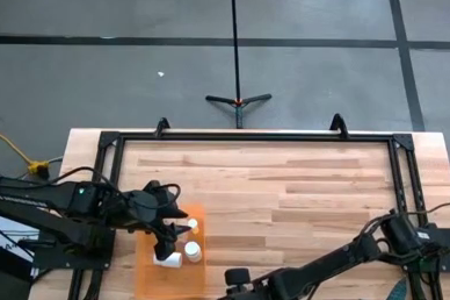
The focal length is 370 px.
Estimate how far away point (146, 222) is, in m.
0.773
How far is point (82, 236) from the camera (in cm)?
90.1
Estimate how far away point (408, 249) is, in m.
0.687
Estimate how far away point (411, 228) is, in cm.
69.6
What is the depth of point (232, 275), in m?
0.878
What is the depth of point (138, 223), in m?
0.762
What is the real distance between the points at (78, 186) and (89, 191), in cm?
2.3
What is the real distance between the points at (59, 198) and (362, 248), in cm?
56.5
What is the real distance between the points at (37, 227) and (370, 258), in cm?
72.3
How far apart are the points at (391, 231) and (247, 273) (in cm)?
35.8
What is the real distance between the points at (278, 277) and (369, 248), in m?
0.184
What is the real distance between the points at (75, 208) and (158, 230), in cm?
18.0
